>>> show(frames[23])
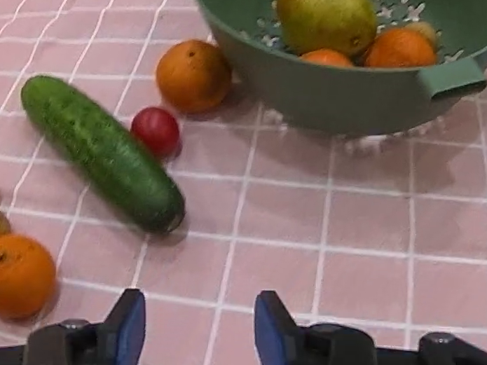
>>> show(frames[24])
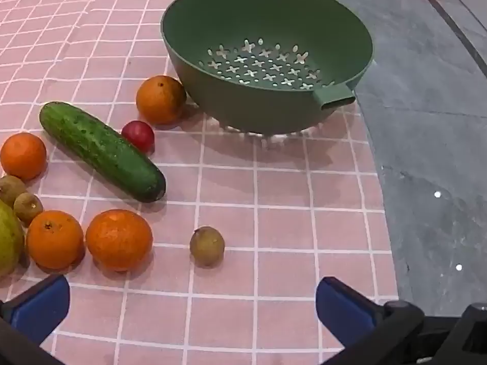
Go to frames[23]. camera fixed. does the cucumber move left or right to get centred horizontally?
right
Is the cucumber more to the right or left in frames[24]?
left
